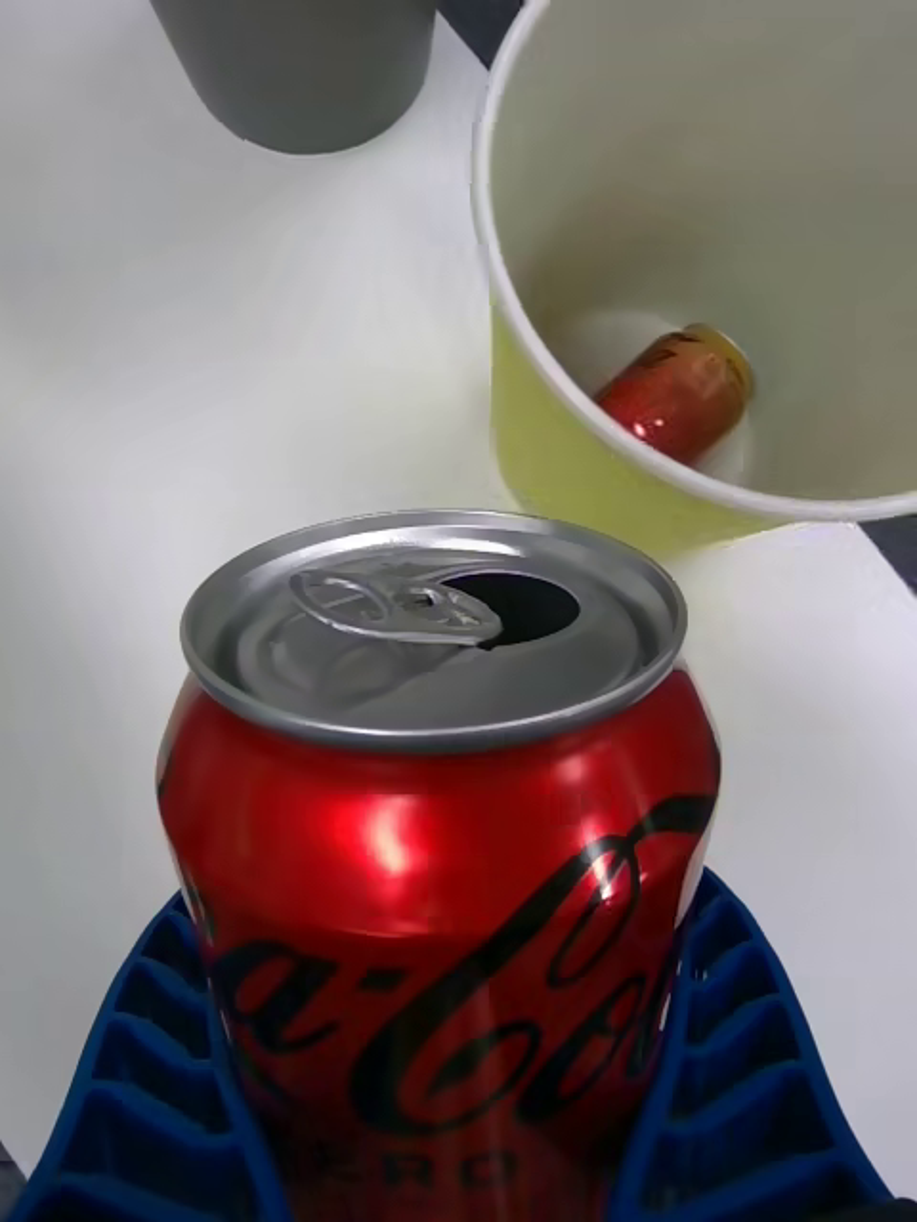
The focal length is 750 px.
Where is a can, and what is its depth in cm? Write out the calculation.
Position in the image: (688, 392)
Edges: (644, 352), (725, 433)
Size in pixels = √((725 - 644)² + (433 - 352)²) = 115 px
Actual size ≈ 6.3 cm
Depth = focal length · actual size / size in pixels = 750 · 6.3 / 115 = 41.1 cm
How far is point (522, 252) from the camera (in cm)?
32.1
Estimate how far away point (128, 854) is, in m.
0.413
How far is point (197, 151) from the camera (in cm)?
46.5
